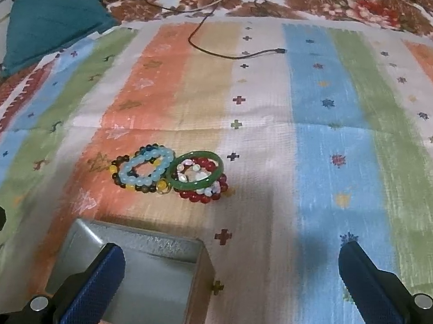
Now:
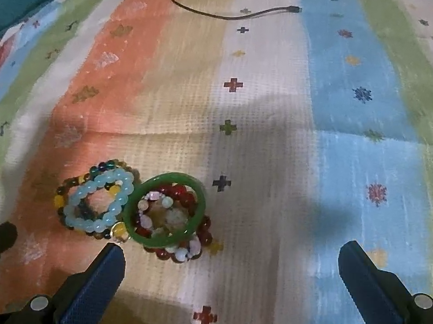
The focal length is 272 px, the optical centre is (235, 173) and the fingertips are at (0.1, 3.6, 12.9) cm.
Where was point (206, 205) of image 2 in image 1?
[224, 167]
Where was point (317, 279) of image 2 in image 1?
[299, 209]
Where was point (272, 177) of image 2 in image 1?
[267, 151]
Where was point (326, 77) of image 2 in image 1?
[303, 94]
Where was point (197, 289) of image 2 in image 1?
[217, 219]
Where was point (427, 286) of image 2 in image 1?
[386, 220]
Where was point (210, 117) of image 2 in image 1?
[224, 119]
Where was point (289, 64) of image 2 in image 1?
[277, 87]
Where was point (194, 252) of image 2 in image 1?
[216, 190]
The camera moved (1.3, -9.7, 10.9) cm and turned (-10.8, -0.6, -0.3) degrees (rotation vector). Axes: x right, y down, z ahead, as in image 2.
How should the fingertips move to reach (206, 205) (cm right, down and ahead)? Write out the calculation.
Same point in image 1: (224, 167)
Lens distortion: small
Without the rotation = (224, 167) rotated by (10.8, 0.6, 0.3) degrees = (227, 115)
Disparity in y = 115 − 205 = -90 px
Pixels from centre = 115 − 173 = -58 px
Depth = (focal length × move down − pixels from centre × move ahead) ÷ disparity = (272 × (-9.7) − (-58) × 10.9) ÷ (-90) = (-2638.4 − (-632.2)) ÷ (-90) = -2006.2 ÷ (-90) = 22.3 cm
Right of the camera = (x − centre x) × depth ÷ focal length = (206 − 235) × 22.3 ÷ 272 = -2.4 cm
Down from the camera = (y − centre y) × depth ÷ focal length = (205 − 173) × 22.3 ÷ 272 = 2.6 cm
Offset = (right, down, depth) − fingertips = (-2.4, 2.6, 22.3) − (0.1, 3.6, 12.9) = (-2.5, -1.0, 9.4) cm
Between the fingers? no
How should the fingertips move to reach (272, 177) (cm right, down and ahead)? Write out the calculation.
Same point in image 1: (267, 151)
Lens distortion: small
Without the rotation = (267, 151) rotated by (10.8, 0.6, 0.3) degrees = (271, 98)
Disparity in y = 98 − 177 = -79 px
Pixels from centre = 98 − 173 = -75 px
Depth = (focal length × move down − pixels from centre × move ahead) ÷ disparity = (272 × (-9.7) − (-75) × 10.9) ÷ (-79) = (-2638.4 − (-817.5)) ÷ (-79) = -1820.9 ÷ (-79) = 23.0 cm
Right of the camera = (x − centre x) × depth ÷ focal length = (272 − 235) × 23.0 ÷ 272 = 3.1 cm
Down from the camera = (y − centre y) × depth ÷ focal length = (177 − 173) × 23.0 ÷ 272 = 0.3 cm
Offset = (right, down, depth) − fingertips = (3.1, 0.3, 23.0) − (0.1, 3.6, 12.9) = (3.0, -3.3, 10.1) cm
Between the fingers? no
